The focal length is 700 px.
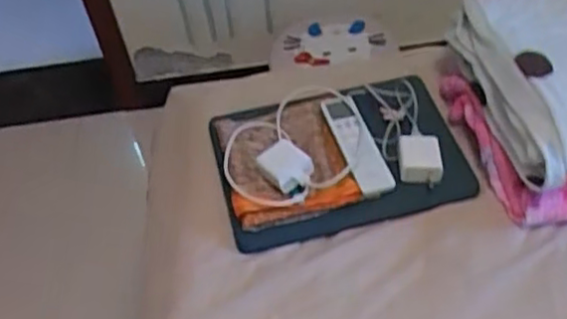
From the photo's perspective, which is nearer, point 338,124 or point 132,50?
point 338,124

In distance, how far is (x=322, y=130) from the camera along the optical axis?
3.312 feet

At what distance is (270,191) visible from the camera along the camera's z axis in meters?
0.932

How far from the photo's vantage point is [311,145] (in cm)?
98.5

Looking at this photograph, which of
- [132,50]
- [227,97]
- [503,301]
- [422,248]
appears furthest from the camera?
[132,50]

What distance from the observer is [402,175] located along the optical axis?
0.920m

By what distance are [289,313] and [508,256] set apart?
0.902 feet

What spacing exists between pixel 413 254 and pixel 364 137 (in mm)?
188

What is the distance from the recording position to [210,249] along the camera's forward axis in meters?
0.940

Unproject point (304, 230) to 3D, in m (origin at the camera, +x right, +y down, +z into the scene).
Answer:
(0.028, 0.092, 0.910)

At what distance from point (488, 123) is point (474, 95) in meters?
0.058

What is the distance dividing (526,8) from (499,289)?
40.3 centimetres

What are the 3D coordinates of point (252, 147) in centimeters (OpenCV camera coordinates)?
(-4.4, -1.7, 99.2)

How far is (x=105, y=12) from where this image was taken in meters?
1.793

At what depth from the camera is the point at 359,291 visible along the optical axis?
32.64 inches

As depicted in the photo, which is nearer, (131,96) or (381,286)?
(381,286)

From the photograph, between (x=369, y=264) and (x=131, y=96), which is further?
(x=131, y=96)

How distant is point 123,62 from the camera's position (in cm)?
191.0

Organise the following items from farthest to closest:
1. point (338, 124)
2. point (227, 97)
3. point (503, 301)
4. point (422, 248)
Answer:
point (227, 97) > point (338, 124) > point (422, 248) > point (503, 301)

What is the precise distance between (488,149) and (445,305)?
235mm

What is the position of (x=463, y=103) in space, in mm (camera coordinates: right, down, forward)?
(258, -80, 986)

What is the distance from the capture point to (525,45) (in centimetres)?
92.2

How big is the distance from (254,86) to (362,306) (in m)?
0.543
